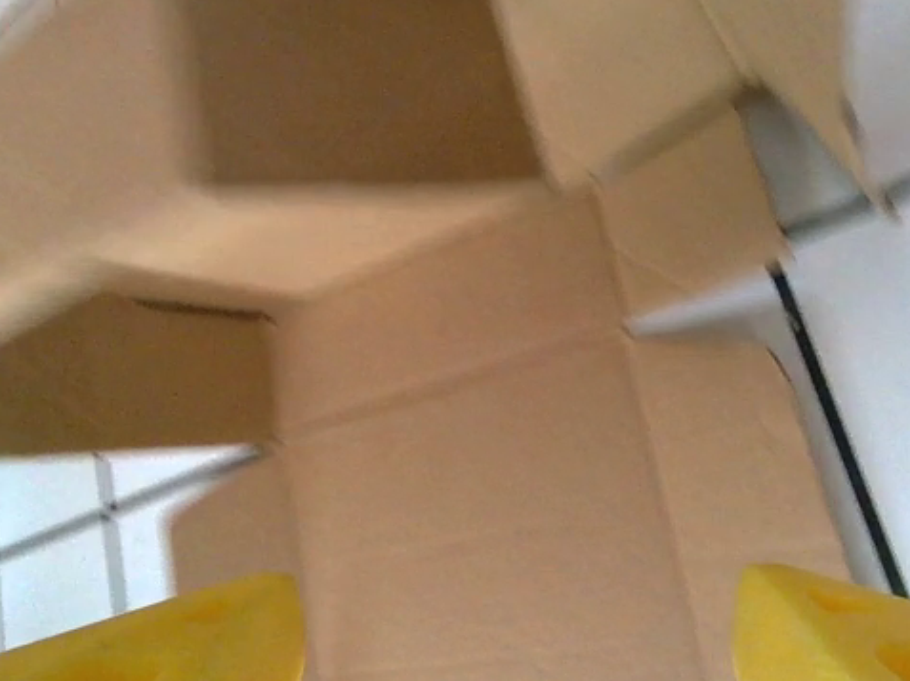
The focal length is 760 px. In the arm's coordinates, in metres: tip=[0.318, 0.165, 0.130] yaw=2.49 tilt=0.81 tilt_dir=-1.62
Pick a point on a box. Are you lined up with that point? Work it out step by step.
Box: pixel (372, 266)
Where the gripper would land if it went straight down: (751, 529)
Offset right in the image: about -0.124 m
Offset up in the image: about 0.088 m
Image right, in the arm's axes = (cos(yaw), sin(yaw)) = (cos(2.49), sin(2.49)) = (-0.795, 0.606)
Image up, in the arm's axes = (-sin(yaw), cos(yaw)) = (-0.606, -0.795)
Move = offset right * image right + offset up * image up = -0.124 * (-0.795, 0.606) + 0.088 * (-0.606, -0.795) = (0.045, -0.145) m
Target = tip + move = (0.318, 0.165) + (0.045, -0.145) = (0.363, 0.020) m
Length of the move = sqrt(0.045^2 + (-0.145)^2) = 0.152 m
Lined up (within 0.02 m)? 0.152 >= 0.02, so no
